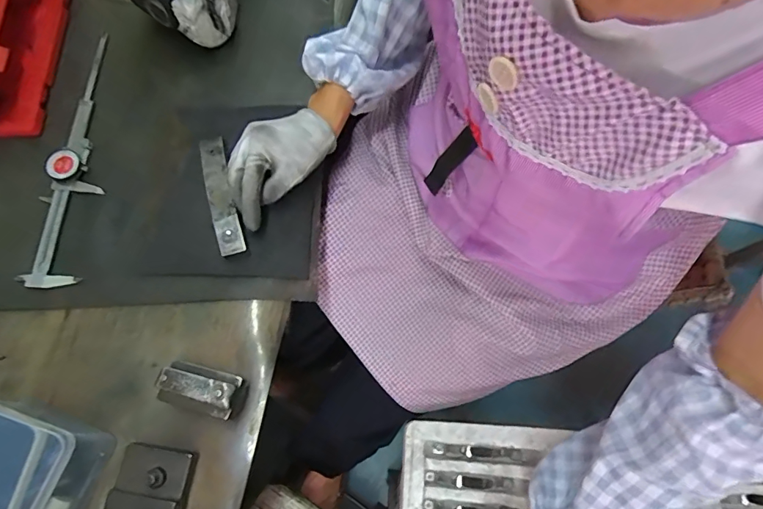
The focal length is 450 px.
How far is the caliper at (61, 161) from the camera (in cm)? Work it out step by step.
Opposite edges: (106, 33), (41, 289)
Actual span ≈ 29.8 cm
Span in the image = √((106 - 41)² + (289 - 33)²) = 264 px
Distance = focal length · actual span / span in the image = 450 · 29.8 / 264 = 50.8 cm
